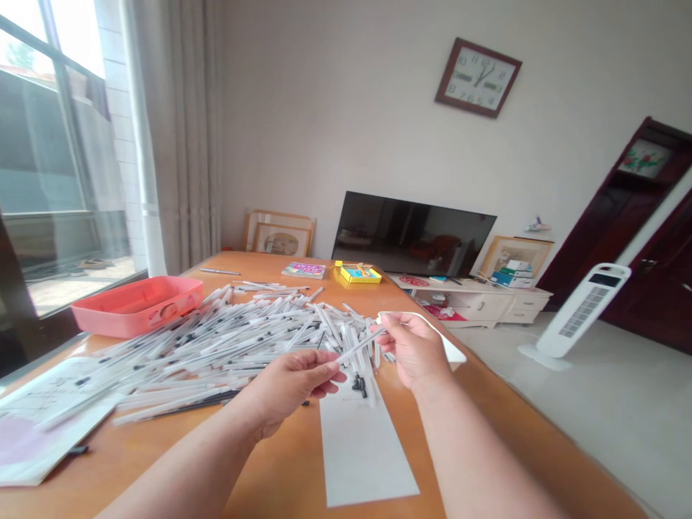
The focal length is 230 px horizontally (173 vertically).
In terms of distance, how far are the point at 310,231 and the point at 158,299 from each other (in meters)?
1.330

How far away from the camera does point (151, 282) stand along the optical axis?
0.600 meters

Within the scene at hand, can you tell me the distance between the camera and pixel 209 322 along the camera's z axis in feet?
1.641

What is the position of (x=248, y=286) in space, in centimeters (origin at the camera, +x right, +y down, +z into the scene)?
(-32.2, 11.8, 75.8)

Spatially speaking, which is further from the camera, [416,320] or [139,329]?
[139,329]

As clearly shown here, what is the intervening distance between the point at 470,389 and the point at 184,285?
0.736m

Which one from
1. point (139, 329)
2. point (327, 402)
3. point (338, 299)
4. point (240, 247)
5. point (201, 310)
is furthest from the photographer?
point (240, 247)

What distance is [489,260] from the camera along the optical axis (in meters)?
2.418

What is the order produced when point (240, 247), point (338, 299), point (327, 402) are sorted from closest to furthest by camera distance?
point (327, 402), point (338, 299), point (240, 247)

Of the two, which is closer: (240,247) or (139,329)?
(139,329)

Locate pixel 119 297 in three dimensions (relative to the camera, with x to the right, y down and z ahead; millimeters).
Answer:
(-519, 116, 525)

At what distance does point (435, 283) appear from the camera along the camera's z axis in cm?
194.2

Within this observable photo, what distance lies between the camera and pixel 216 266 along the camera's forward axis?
920mm

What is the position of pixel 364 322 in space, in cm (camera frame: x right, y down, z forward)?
(4.5, 20.5, 55.3)

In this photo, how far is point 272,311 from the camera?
1.924ft

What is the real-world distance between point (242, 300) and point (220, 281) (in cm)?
18.6

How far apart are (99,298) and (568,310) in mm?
2573

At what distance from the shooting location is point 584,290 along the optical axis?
1626 mm

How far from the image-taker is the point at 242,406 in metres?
0.219

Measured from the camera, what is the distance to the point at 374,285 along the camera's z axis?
0.944m

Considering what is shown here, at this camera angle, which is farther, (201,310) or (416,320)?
(201,310)

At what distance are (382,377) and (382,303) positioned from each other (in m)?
0.363

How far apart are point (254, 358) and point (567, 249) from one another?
376.4 cm
